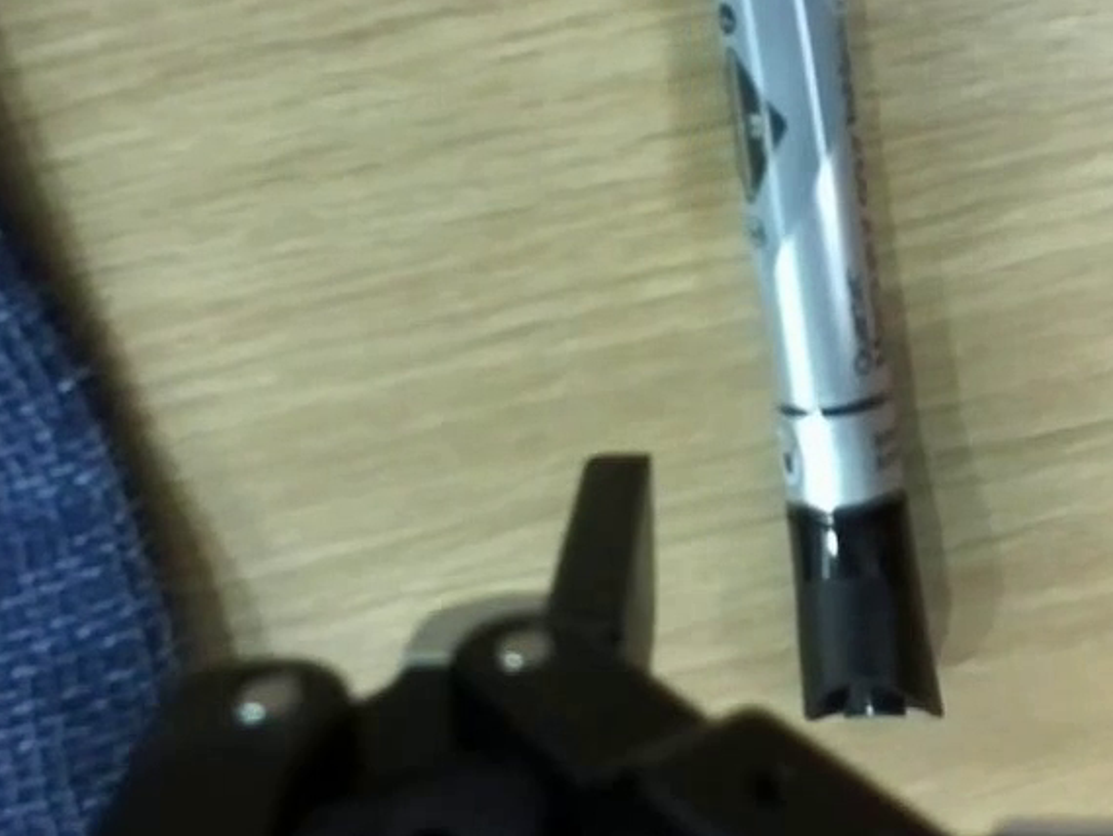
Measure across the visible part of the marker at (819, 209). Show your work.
Real size ≈ 1.5 cm
Edge pixels: (746, 219), (867, 204)
Size in pixels = √((867 − 746)² + (219 − 204)²) = 122 px
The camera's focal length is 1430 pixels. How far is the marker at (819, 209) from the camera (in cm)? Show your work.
Distance from the camera = focal length × real size / size in pixels = 1430 × 1.5 / 122 = 17.6 cm
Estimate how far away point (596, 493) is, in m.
0.145
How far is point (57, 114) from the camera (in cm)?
18.3
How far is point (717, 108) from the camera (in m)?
0.189
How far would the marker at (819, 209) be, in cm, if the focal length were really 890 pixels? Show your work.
Distance from the camera = focal length × real size / size in pixels = 890 × 1.5 / 122 = 10.9 cm
